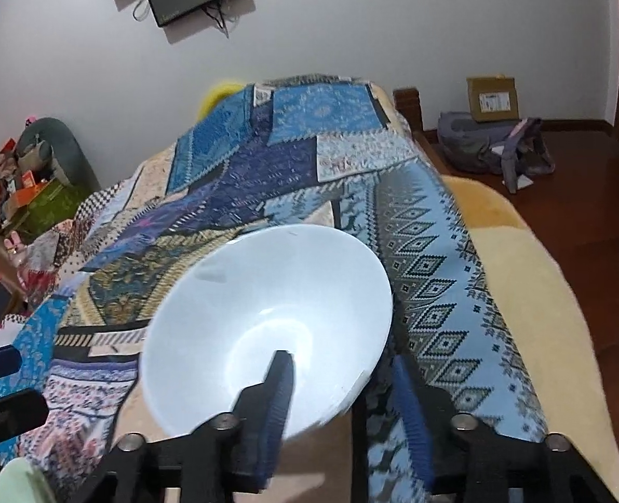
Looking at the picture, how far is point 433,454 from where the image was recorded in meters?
0.060

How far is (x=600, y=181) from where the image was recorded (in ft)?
3.264

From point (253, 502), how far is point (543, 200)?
133.6 centimetres

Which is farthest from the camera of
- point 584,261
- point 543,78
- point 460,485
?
point 543,78

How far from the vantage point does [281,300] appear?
0.203 metres

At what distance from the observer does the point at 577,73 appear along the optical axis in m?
1.072

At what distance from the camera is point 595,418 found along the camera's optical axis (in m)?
0.082

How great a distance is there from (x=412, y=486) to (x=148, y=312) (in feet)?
0.776

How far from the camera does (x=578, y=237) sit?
838 mm

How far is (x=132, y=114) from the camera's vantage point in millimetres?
1326

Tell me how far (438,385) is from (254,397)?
3.45 inches

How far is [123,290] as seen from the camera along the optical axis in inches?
10.75

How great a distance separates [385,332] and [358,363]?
0.027 metres

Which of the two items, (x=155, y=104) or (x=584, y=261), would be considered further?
(x=155, y=104)

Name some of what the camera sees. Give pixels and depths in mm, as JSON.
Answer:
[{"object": "white bowl", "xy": [268, 335], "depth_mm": 193}, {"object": "cardboard box", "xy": [492, 97], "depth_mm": 999}]

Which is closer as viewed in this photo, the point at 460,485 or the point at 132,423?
the point at 460,485

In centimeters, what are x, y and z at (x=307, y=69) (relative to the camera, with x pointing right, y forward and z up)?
(-2.8, 125.1, 80.2)

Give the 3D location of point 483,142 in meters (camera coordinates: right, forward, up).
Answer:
(0.657, 1.062, 0.442)
